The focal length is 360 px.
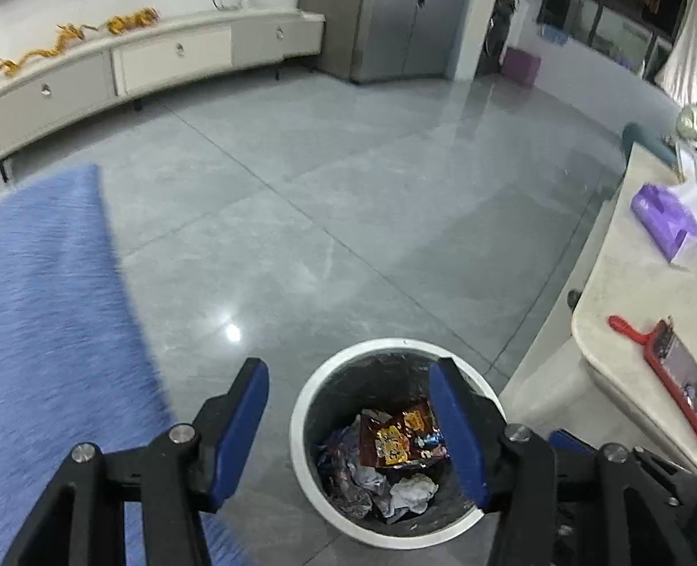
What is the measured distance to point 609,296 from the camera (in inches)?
12.33

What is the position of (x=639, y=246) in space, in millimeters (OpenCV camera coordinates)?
(438, -50, 398)

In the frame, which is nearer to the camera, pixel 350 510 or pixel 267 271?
pixel 350 510

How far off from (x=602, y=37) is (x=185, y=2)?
3554mm

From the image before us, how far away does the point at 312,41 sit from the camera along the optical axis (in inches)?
65.75

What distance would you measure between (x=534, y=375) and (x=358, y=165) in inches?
36.01

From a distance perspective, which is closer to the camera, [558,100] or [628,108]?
[628,108]

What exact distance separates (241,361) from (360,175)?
2.427ft

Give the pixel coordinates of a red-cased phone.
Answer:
[684,385]

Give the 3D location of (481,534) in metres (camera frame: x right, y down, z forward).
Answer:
(0.235, 0.450, 0.481)

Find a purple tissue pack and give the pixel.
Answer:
(666,224)

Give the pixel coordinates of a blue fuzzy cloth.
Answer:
(3, 345)

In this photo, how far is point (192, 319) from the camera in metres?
0.70

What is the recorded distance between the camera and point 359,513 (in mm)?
404

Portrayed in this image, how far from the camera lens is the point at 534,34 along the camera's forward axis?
8.363ft

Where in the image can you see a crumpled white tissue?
(413, 492)

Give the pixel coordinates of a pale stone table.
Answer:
(689,322)

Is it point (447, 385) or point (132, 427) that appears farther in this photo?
point (132, 427)

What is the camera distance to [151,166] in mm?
1035

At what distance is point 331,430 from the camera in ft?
1.46

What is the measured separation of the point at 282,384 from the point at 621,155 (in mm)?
3064

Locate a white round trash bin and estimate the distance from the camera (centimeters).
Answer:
(309,403), 35.7 centimeters

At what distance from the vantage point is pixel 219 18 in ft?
4.02
